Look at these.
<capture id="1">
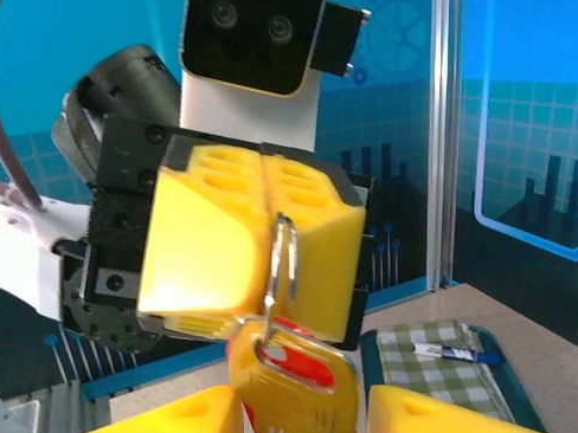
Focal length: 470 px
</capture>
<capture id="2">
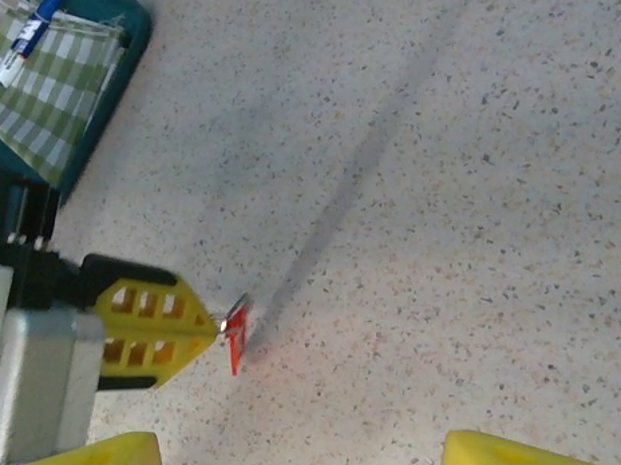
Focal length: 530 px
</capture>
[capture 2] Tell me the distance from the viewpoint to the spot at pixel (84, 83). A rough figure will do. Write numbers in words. Fifty centimetres
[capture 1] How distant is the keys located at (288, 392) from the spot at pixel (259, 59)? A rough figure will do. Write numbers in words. Eleven centimetres
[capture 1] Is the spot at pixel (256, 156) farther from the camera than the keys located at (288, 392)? Yes
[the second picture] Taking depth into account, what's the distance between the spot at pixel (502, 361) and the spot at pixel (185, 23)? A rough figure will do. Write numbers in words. Thirty-seven centimetres
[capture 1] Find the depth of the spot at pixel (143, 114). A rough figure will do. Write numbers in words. Twenty-two centimetres
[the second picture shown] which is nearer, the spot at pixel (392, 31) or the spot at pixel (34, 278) The spot at pixel (34, 278)
